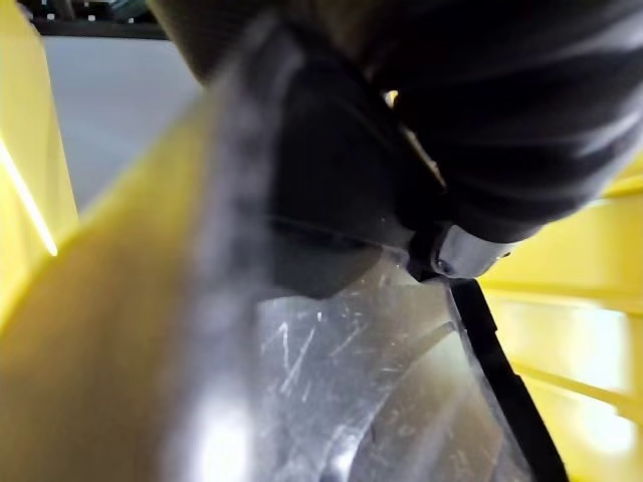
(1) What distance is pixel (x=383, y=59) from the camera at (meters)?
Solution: 0.055 meters.
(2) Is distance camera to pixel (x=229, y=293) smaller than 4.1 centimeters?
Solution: No.
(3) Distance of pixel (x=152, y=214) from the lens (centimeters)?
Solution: 9.0 centimeters.
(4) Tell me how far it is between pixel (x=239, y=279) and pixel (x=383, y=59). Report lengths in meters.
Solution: 0.063 meters.
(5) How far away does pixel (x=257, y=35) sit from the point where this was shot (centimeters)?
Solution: 5.4 centimeters.
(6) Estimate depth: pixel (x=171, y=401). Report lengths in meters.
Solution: 0.076 meters.
